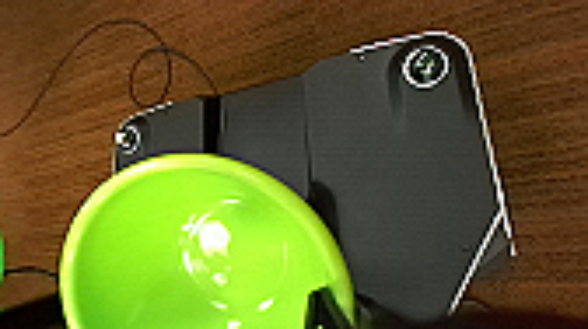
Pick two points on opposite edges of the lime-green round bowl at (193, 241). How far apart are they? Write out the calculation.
True size: about 12.2 cm
Endpoints: (68, 241), (330, 241)
Size in pixels = 330 - 68 = 262 px
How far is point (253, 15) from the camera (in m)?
0.74
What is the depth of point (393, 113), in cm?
42.0
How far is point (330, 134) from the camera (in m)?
0.45
